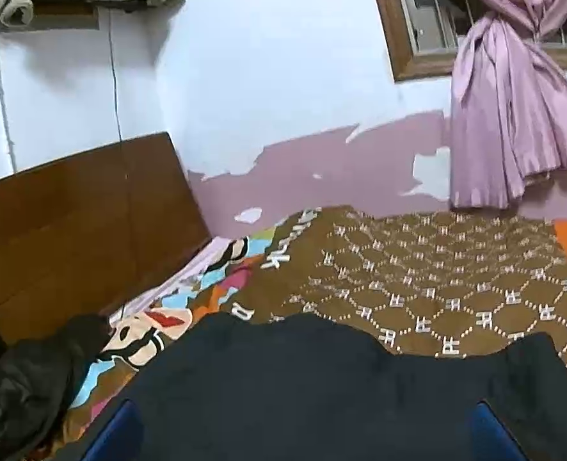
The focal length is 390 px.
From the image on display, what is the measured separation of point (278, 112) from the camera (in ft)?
4.385

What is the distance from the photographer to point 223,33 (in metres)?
1.312

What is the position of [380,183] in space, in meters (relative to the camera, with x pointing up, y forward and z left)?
(0.160, 1.272, -0.318)

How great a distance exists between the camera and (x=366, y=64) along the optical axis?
1.164 metres

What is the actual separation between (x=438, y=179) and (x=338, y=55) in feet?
1.690

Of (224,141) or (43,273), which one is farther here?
(224,141)

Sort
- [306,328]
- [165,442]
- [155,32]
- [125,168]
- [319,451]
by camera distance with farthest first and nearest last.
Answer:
1. [155,32]
2. [125,168]
3. [306,328]
4. [165,442]
5. [319,451]

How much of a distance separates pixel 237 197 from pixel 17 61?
3.183 feet

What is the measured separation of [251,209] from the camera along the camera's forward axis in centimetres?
151.1

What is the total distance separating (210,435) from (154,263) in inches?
41.25

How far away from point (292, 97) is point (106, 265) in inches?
31.94

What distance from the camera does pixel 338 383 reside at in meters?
0.344

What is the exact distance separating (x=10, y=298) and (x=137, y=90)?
36.19 inches

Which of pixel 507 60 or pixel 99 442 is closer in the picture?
pixel 99 442

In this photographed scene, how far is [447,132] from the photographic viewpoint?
1127 millimetres

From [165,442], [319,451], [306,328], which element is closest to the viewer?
[319,451]

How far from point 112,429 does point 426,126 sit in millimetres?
1232

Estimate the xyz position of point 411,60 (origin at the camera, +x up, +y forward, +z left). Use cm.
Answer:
(54.2, 110.2, -38.6)

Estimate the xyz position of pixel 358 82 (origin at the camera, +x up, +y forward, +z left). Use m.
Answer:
(0.484, 1.193, -0.234)

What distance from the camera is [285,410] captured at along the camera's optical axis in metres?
0.322

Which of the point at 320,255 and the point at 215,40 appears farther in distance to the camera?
the point at 215,40

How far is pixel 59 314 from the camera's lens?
943 millimetres

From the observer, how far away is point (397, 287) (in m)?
0.724
